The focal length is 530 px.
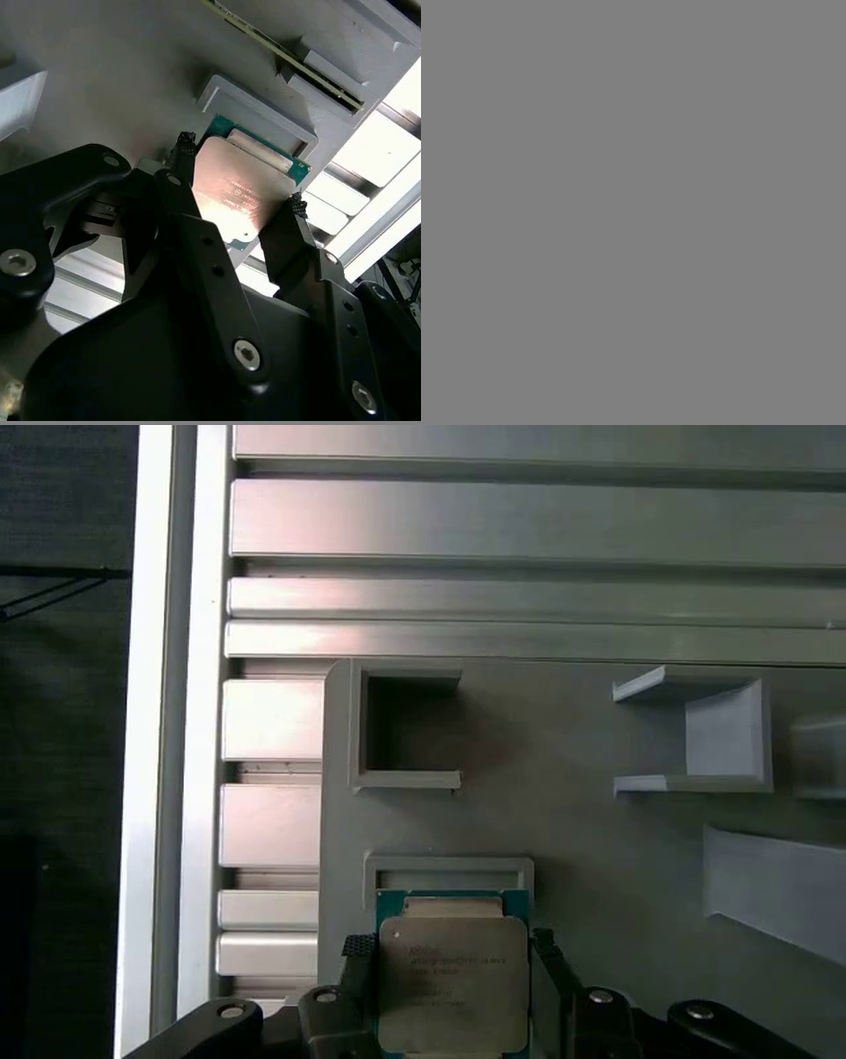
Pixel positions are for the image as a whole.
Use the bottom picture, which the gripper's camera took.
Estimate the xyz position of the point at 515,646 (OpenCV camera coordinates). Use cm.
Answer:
(3.7, -3.9, 20.3)

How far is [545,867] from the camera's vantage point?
191 mm

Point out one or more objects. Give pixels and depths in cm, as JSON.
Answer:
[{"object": "cpu", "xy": [452, 986], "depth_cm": 14.6}]

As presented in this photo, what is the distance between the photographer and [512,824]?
192 millimetres

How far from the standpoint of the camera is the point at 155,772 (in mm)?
198

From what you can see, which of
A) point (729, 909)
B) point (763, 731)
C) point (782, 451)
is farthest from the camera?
point (782, 451)

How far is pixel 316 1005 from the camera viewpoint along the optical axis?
10.9 cm

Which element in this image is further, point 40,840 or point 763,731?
point 40,840

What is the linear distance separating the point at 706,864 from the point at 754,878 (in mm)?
25

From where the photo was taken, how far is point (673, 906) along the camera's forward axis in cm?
19.1

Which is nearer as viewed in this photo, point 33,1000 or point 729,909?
point 729,909

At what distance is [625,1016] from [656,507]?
0.622 feet

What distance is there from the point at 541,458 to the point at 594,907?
17.5 cm

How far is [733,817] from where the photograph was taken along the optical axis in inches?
7.64

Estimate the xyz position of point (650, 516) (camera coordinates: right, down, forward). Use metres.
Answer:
(0.091, -0.092, 0.207)

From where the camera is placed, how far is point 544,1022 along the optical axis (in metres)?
0.13

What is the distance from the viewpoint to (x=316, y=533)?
0.671 feet

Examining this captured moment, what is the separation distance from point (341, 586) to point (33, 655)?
1.15m
